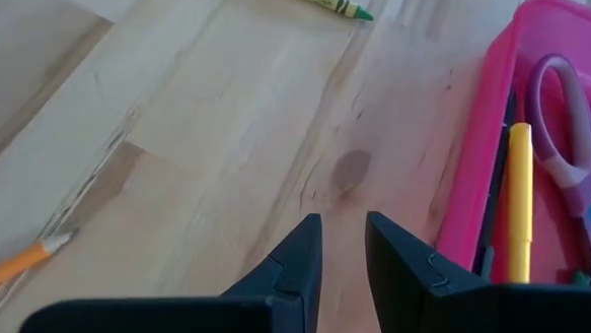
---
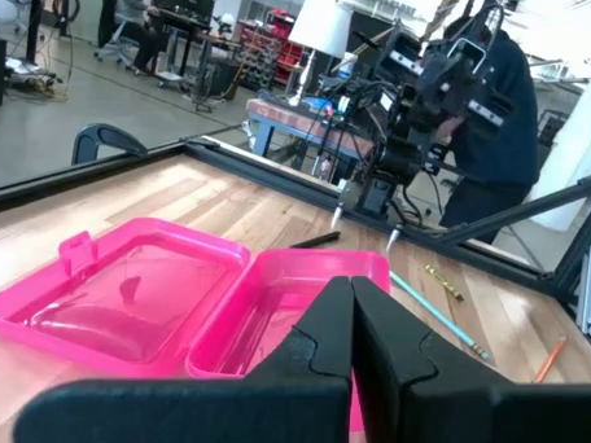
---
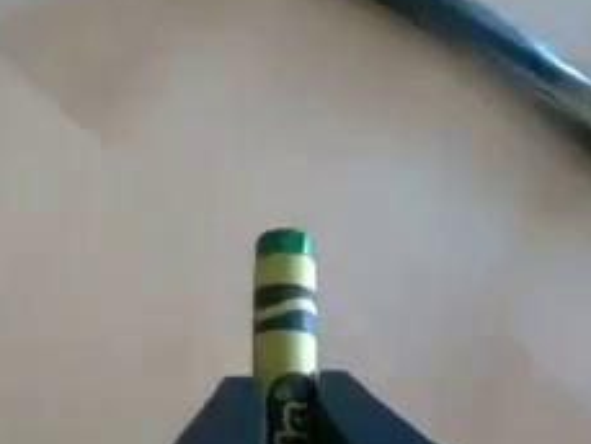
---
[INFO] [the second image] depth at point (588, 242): 0.654 m
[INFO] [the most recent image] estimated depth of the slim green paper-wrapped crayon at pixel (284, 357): 0.100 m
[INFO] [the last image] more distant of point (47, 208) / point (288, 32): point (288, 32)
